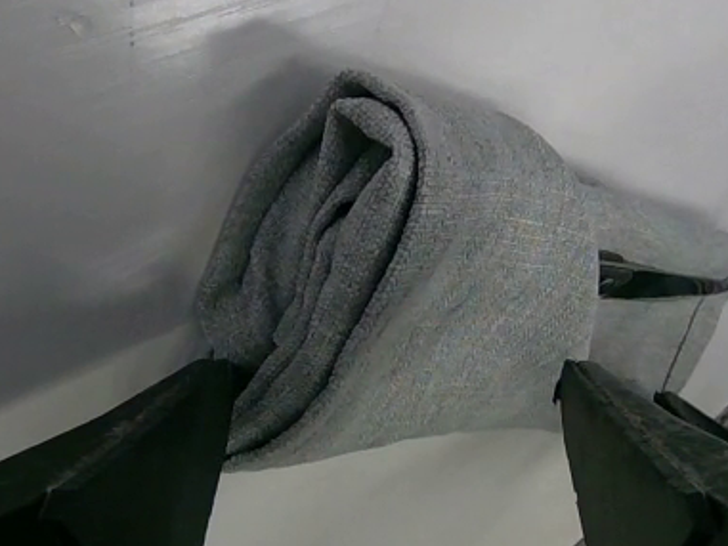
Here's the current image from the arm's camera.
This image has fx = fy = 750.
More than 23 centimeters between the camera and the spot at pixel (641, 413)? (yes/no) no
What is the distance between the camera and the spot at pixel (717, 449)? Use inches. ~3.6 inches
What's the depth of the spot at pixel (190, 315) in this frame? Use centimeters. ~16.3 centimeters
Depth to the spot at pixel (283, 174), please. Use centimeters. ~15.5 centimeters
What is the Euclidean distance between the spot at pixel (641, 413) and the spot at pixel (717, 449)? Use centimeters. ~1.6 centimeters
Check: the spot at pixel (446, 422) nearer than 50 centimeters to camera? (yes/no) yes
